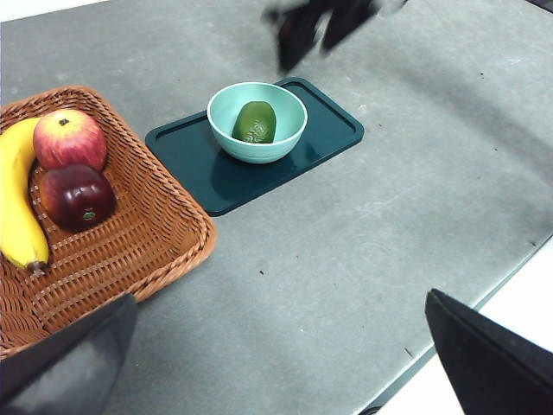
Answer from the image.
If you reflected this image in a mirror held along its side edge, would the reflection show the red apple at [69, 139] to the right or left of the avocado at [255, 122]? right
In a mirror-image copy of this picture, where would the yellow banana at [17, 203] be relative to the avocado at [255, 122]: right or left? right
If the image is read out row by row starting from the top, is the yellow banana at [17, 203] reached before the avocado at [255, 122]? no
Dragging the red apple at [69, 139] to the left in the image: toward the centre or away from the centre? away from the centre
